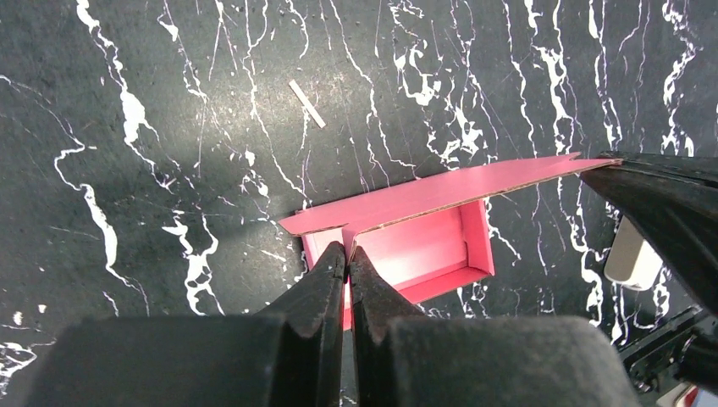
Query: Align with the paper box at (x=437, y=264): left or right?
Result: Right.
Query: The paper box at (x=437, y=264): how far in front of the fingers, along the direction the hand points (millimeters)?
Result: Approx. 65 mm.
